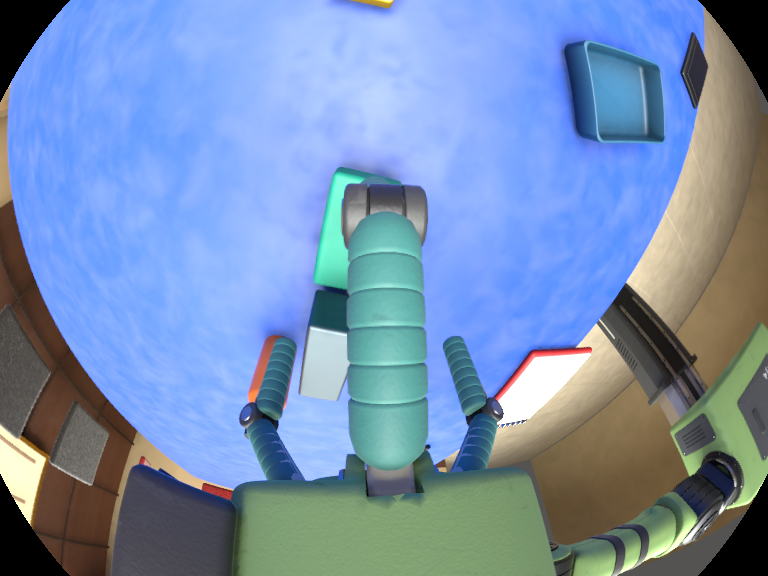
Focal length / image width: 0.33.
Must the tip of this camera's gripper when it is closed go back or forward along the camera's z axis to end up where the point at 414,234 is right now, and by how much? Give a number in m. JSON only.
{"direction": "back", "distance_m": 0.086}

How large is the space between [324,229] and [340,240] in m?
0.01

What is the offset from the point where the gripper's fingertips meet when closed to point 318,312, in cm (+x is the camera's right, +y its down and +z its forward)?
(-4.1, 0.9, 5.2)

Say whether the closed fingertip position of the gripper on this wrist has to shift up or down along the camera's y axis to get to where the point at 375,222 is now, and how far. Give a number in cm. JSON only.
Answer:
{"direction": "up", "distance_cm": 2.0}

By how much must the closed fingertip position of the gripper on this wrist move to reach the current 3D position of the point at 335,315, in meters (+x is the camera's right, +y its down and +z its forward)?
(-0.029, 0.011, 0.056)

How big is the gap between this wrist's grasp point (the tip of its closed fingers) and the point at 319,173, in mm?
111

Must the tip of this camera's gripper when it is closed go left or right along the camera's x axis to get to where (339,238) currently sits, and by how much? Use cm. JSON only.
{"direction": "left", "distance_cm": 2.4}

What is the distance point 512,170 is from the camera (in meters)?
0.18

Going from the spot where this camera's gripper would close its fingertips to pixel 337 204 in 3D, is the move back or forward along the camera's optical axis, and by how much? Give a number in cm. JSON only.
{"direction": "forward", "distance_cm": 3.1}

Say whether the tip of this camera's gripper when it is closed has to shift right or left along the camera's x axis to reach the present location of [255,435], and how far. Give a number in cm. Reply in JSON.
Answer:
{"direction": "left", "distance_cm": 4.8}

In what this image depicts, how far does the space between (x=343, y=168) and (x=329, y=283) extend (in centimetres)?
8.7

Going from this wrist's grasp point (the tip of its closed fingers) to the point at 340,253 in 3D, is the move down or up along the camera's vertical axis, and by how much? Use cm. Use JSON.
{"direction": "up", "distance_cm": 3.4}

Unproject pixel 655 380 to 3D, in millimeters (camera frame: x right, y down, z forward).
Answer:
(629, 214, 325)

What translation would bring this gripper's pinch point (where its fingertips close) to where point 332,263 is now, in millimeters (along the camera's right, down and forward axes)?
(-31, -27, 57)

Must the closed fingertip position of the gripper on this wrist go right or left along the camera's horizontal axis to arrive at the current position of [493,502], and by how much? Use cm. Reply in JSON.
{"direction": "right", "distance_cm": 2.5}

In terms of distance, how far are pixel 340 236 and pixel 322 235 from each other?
1.3 cm

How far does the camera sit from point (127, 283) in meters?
0.21

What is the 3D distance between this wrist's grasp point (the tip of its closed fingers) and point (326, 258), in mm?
71

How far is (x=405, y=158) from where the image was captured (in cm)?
17.1

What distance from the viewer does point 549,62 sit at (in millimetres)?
118
